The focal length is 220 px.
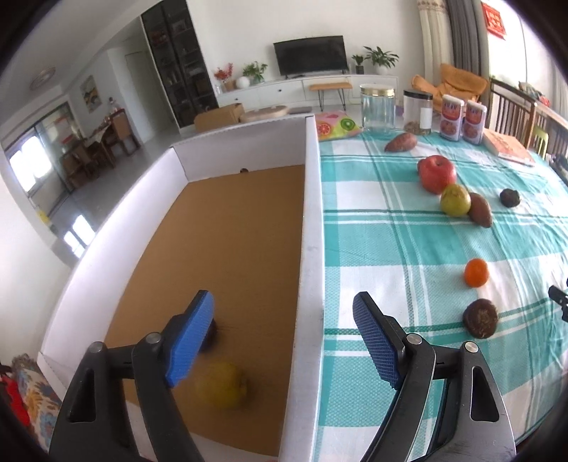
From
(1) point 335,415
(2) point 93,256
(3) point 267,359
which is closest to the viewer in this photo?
(1) point 335,415

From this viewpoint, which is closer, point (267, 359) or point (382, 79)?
point (267, 359)

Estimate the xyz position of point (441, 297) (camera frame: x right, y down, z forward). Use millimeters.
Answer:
(176, 69, 188)

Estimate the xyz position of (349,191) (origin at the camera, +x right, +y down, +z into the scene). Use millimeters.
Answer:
(109, -70, 335)

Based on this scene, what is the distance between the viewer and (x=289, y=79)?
2.219 meters

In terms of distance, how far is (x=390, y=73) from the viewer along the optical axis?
1.889 meters

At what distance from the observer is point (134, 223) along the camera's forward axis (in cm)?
30.3

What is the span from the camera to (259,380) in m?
0.172

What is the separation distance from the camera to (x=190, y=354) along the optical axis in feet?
0.246

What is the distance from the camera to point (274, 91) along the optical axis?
7.644ft

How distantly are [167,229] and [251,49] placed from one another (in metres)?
2.906

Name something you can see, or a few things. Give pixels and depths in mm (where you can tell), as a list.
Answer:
- white box (312, 220): 163 mm
- yellow pear (222, 387)
- dark round fruit (212, 331)

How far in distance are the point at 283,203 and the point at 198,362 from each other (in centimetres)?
25.2

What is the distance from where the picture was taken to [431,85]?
1.345 m

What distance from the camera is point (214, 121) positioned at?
2432 millimetres

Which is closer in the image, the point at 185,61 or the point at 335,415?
the point at 335,415

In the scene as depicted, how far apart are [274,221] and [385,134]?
38.5 centimetres

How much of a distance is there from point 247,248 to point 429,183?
0.296 metres
